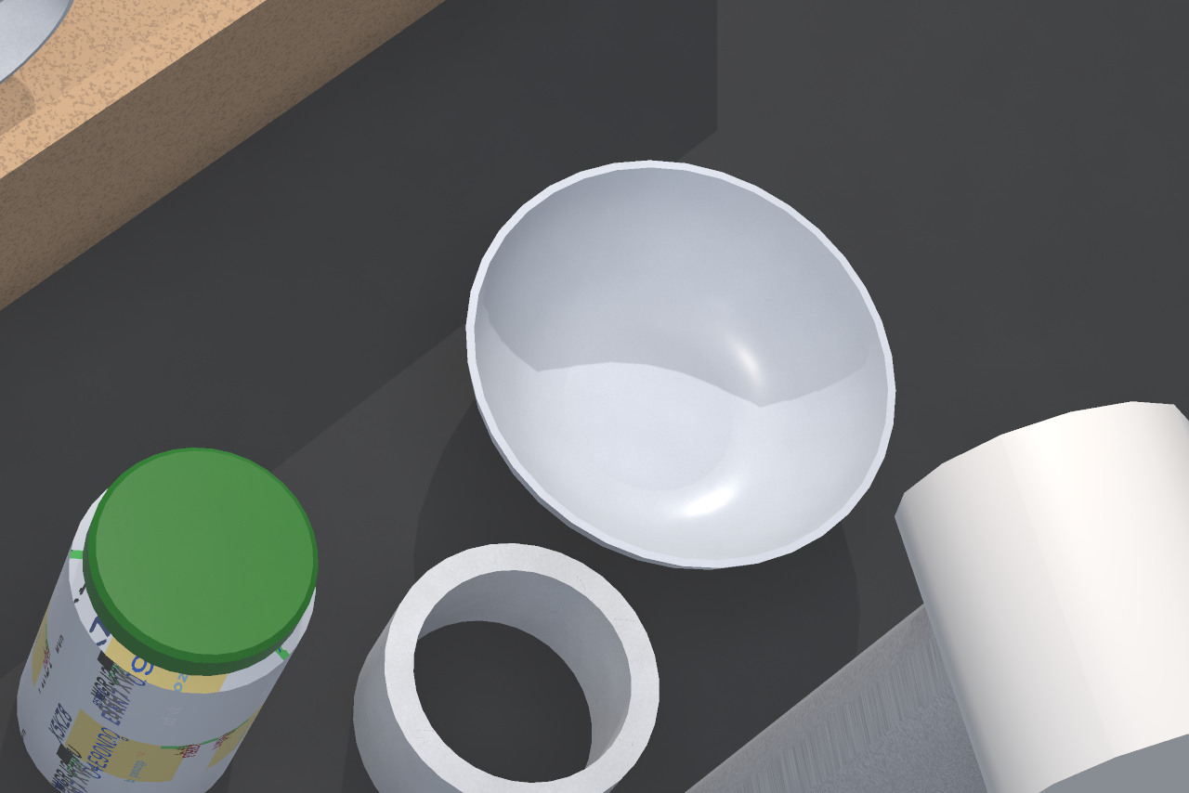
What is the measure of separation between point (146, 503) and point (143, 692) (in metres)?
0.06

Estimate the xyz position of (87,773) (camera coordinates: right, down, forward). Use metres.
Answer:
(-0.164, 0.122, 1.094)

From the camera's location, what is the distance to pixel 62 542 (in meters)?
1.16

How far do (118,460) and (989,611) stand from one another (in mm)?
490

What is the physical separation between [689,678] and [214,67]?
0.27 meters

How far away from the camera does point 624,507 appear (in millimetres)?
1224

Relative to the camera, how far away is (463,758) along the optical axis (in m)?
1.17

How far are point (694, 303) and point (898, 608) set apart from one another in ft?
0.45

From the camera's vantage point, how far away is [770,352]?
126.2cm

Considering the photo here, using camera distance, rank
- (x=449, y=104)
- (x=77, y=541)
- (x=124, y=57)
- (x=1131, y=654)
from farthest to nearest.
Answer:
(x=449, y=104) > (x=124, y=57) > (x=77, y=541) > (x=1131, y=654)

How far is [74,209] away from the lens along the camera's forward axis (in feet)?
3.82

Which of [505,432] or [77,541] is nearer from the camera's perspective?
[77,541]

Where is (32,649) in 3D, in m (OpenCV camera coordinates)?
(-0.184, 0.083, 1.106)

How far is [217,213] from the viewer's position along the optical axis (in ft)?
4.05

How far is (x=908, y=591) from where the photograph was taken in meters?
1.25

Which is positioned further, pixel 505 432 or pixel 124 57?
pixel 505 432

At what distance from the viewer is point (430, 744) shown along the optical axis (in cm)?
111.7

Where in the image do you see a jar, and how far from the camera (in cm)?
(167, 626), 100.3 cm
